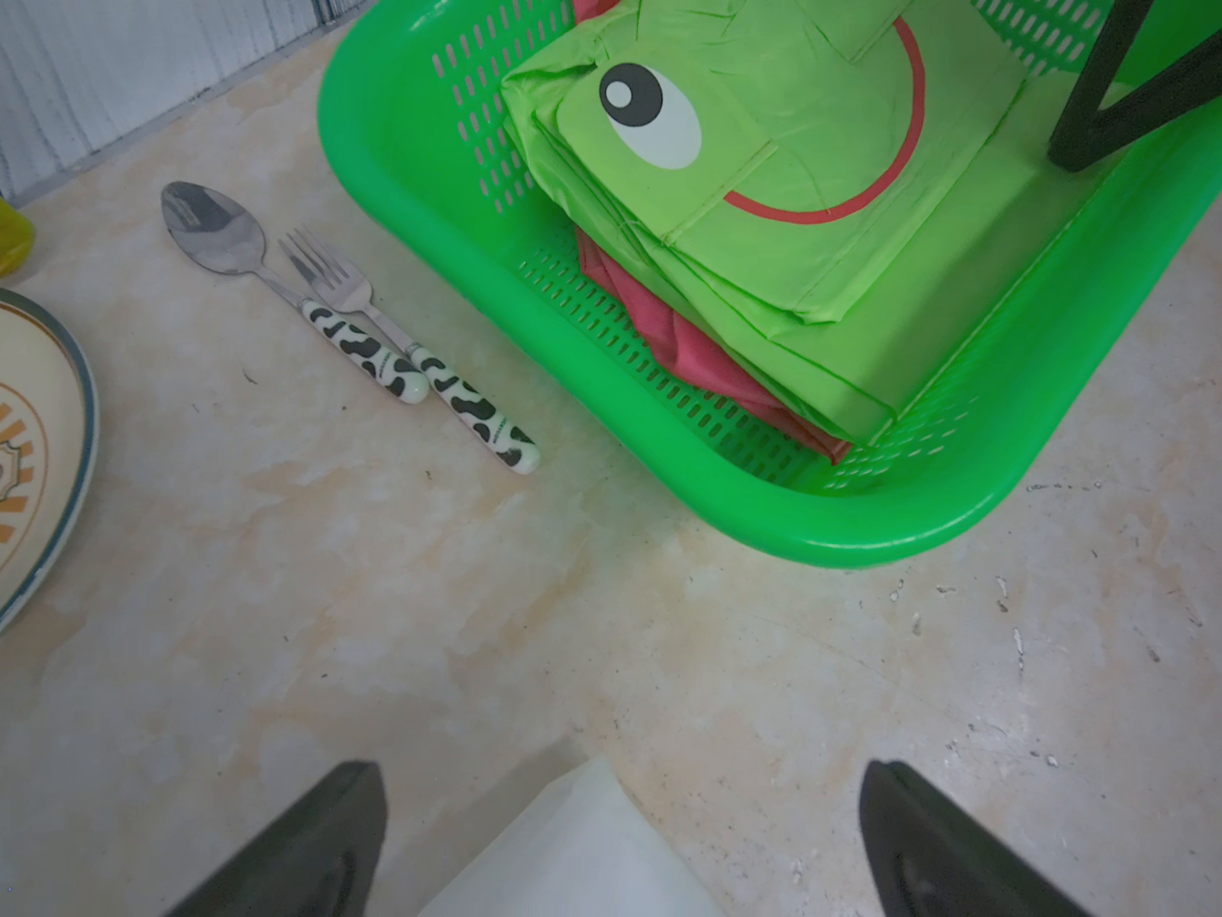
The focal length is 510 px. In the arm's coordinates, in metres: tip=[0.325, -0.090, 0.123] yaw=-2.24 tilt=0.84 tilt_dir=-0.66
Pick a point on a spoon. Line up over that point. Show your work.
Spoon: at (212, 230)
Spot straight below the gripper: (610, 735)
Error right in the picture ≈ -0.203 m
Error up in the picture ≈ 0.222 m
Picture right, in the arm's axes = (cos(yaw), sin(yaw)) = (cos(-2.24), sin(-2.24)) = (-0.620, -0.784)
Picture up, in the arm's axes = (-sin(yaw), cos(yaw)) = (0.784, -0.620)
Move = error right * picture right + error up * picture up = -0.203 * (-0.620, -0.784) + 0.222 * (0.784, -0.620) = (0.300, 0.022) m
Target = tip + move = (0.325, -0.090) + (0.300, 0.022) = (0.625, -0.068) m
Distance to move = sqrt(0.300^2 + 0.022^2) = 0.301 m
Lined up before moving (within 0.02 m)? 0.301 >= 0.02, so no
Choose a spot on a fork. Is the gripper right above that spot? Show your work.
Fork: at (331, 273)
Spot straight below the gripper: (610, 735)
Error right in the picture ≈ -0.143 m
Error up in the picture ≈ 0.204 m
Picture right, in the arm's axes = (cos(yaw), sin(yaw)) = (cos(-2.24), sin(-2.24)) = (-0.620, -0.784)
Picture up, in the arm's axes = (-sin(yaw), cos(yaw)) = (0.784, -0.620)
Move = error right * picture right + error up * picture up = -0.143 * (-0.620, -0.784) + 0.204 * (0.784, -0.620) = (0.249, -0.014) m
Target = tip + move = (0.325, -0.090) + (0.249, -0.014) = (0.574, -0.104) m
Distance to move = sqrt(0.249^2 + (-0.014)^2) = 0.249 m
Lined up (within 0.02 m)? 0.249 >= 0.02, so no
